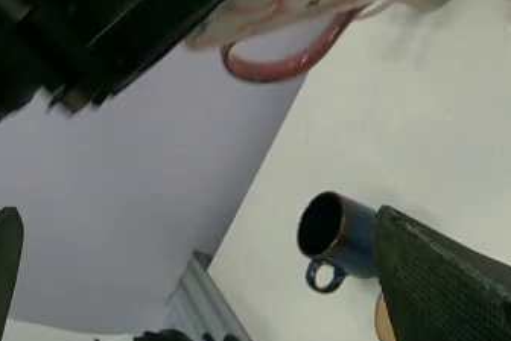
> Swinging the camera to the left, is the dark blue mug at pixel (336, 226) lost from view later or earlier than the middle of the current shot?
earlier
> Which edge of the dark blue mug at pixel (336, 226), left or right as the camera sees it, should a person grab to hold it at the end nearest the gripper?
left
